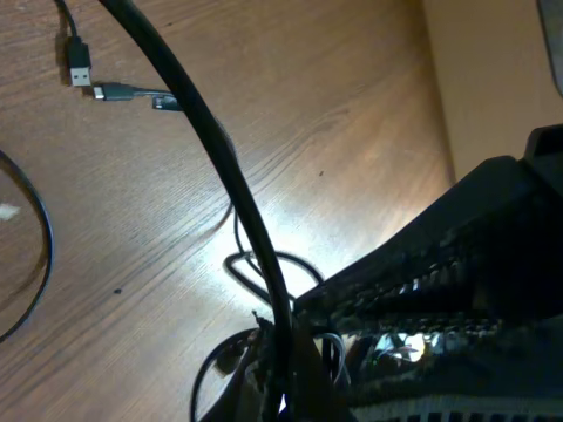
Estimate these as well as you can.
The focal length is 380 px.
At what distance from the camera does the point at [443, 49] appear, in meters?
0.761 meters
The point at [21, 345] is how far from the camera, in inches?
10.1 inches
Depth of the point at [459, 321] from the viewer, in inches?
5.2 inches
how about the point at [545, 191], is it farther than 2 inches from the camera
yes
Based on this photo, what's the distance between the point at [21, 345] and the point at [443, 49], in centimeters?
82.7 centimeters
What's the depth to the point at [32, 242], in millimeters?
260 millimeters
